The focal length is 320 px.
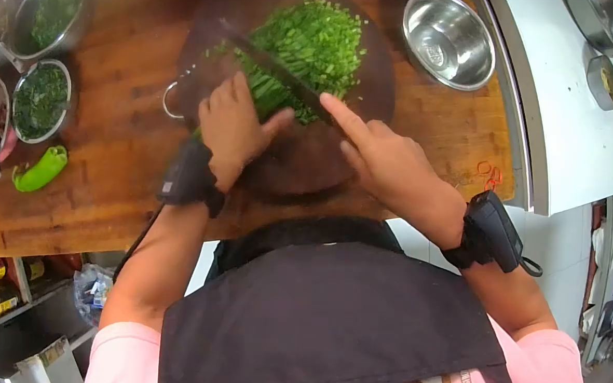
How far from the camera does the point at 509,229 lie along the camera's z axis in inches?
9.21

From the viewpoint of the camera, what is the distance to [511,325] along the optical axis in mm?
249

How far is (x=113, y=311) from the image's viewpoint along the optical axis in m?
0.227

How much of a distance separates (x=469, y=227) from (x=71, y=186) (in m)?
0.625

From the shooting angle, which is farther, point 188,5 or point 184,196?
point 188,5

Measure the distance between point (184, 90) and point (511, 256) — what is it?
0.471m

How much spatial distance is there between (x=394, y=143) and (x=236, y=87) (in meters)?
0.224

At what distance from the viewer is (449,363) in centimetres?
16.2

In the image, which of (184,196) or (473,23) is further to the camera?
(473,23)

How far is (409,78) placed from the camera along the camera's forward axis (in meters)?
0.493

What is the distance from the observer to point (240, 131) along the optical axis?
379 millimetres

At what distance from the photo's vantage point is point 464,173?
0.521 metres

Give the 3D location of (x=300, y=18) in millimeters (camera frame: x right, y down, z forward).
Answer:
(4, -260, 433)

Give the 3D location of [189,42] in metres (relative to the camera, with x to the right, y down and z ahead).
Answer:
(-0.185, -0.255, 0.471)

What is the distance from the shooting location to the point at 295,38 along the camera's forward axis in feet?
1.413

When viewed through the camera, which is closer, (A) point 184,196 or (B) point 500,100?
(A) point 184,196

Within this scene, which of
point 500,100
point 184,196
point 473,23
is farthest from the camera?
point 500,100

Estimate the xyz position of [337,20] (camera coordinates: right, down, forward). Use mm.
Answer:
(60, -259, 439)

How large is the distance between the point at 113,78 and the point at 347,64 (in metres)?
0.409

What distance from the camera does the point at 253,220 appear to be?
0.499 m

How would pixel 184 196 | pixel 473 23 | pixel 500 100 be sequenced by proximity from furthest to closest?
pixel 500 100 → pixel 473 23 → pixel 184 196

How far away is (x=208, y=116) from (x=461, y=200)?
317mm

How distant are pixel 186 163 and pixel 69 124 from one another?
1.271ft
